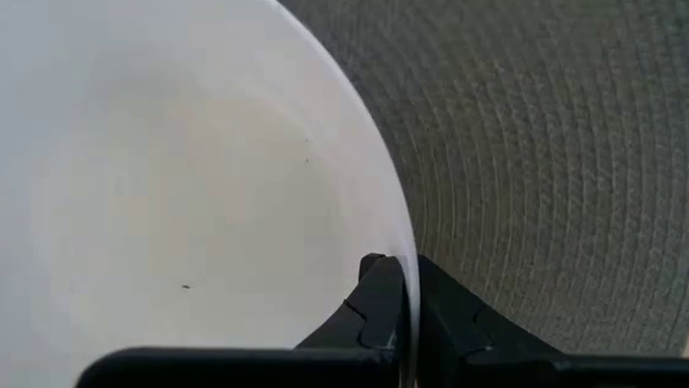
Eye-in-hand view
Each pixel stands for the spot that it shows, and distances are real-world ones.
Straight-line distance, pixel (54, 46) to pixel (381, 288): 13.2 centimetres.
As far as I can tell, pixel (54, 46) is 13.3 centimetres from the camera.
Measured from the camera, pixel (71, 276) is 14.9 centimetres away.
